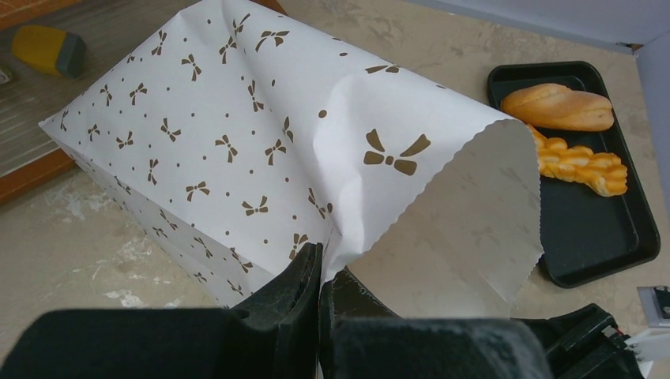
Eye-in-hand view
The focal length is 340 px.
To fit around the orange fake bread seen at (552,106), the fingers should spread 7 centimeters.
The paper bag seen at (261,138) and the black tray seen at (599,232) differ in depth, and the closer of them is the paper bag.
